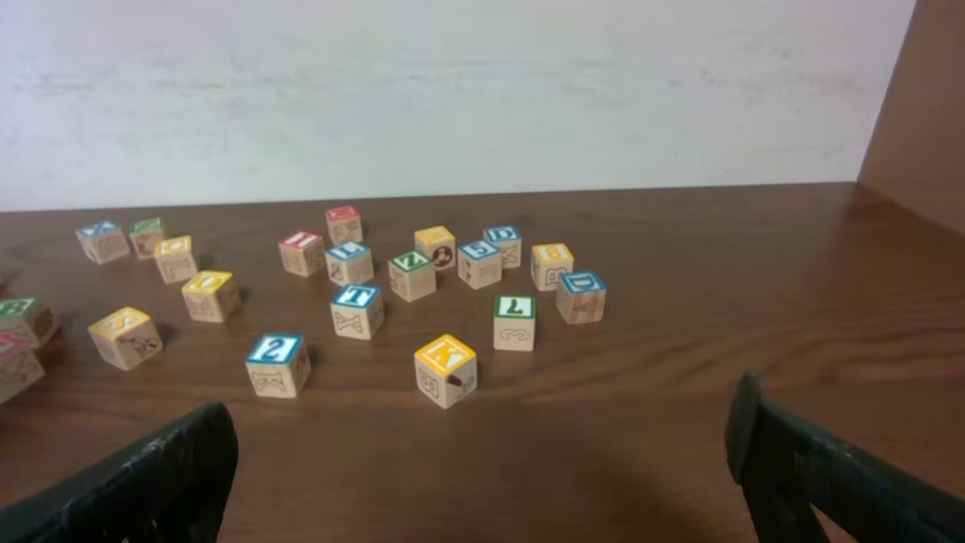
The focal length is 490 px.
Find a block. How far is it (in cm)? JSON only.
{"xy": [447, 356], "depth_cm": 31.6}
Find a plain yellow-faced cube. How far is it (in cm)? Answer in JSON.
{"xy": [213, 299], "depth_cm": 38.6}
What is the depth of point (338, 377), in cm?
34.5
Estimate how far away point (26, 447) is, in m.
0.30
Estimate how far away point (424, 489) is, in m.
0.27
